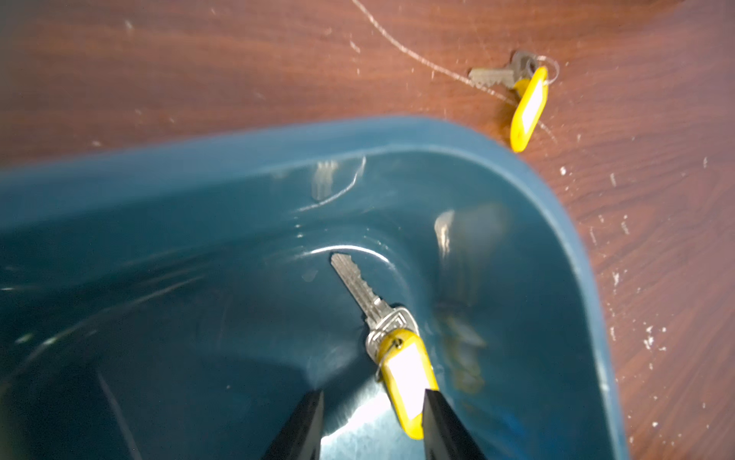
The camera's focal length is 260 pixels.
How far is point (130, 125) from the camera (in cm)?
7.8
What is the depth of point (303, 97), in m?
0.098
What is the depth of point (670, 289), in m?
0.221
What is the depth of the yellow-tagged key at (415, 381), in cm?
10.9
